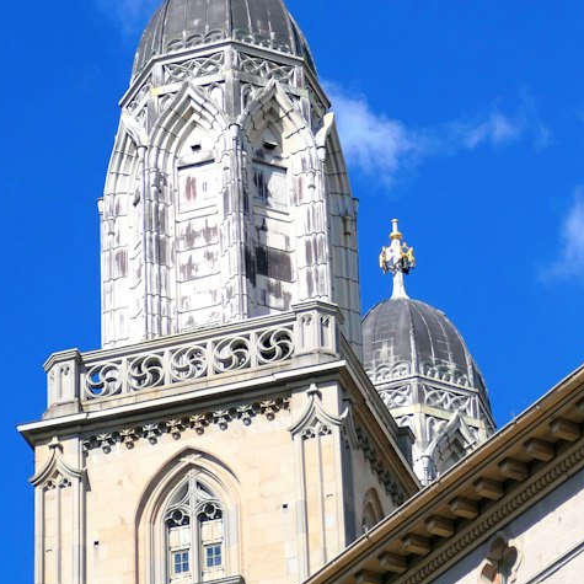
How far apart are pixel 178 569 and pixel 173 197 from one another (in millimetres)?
9746

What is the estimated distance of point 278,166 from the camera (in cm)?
7084

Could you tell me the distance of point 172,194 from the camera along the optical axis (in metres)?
70.1

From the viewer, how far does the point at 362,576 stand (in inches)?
1614

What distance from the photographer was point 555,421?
125 feet

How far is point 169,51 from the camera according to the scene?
2830 inches

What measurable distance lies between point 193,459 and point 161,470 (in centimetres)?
73

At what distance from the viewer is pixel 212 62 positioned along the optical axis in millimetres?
71157

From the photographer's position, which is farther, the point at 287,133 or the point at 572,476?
the point at 287,133

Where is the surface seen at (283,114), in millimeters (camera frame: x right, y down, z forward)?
(-201, -4134, 71129)

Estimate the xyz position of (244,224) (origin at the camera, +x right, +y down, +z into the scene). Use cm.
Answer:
(-108, -153, 6891)

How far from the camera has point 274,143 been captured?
71076 millimetres

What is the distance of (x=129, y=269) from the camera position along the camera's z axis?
2730 inches

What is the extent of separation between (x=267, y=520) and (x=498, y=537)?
83.1ft

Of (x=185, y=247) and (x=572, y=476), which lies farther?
(x=185, y=247)

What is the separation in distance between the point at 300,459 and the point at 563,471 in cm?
2629

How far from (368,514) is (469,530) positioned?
26090 mm

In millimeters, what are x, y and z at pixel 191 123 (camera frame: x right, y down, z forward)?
(-2344, -3915, 70802)

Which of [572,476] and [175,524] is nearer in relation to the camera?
[572,476]

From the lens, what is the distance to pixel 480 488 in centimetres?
3941

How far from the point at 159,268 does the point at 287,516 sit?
7.63 meters
